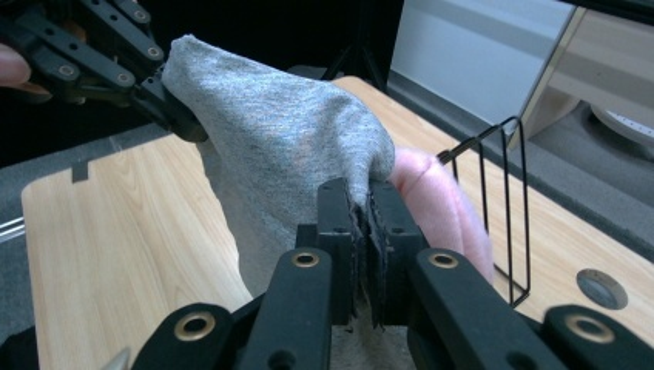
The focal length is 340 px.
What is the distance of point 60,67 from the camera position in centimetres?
15.1

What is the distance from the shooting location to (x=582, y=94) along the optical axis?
1.198 m

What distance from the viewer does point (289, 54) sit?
5.452 feet

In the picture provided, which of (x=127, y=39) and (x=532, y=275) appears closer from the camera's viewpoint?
(x=127, y=39)

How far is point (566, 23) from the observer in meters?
1.131

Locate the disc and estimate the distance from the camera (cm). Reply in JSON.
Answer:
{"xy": [600, 287], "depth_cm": 37.3}

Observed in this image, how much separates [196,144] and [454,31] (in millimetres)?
1548

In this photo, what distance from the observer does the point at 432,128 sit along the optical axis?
1.910 ft

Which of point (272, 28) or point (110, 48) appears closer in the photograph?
point (110, 48)

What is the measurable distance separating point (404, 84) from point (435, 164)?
1.668m

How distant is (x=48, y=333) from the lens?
325 millimetres

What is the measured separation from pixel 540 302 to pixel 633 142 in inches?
66.93

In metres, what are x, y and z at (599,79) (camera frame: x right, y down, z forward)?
(0.933, -0.361, 1.138)

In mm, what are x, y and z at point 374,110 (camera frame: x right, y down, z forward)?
(88, -138, 621)

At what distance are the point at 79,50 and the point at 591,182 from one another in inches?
66.25

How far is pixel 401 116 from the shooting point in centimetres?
60.9

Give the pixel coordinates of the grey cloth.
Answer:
[278,139]

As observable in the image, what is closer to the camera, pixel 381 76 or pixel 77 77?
pixel 77 77

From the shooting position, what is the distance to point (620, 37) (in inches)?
41.35
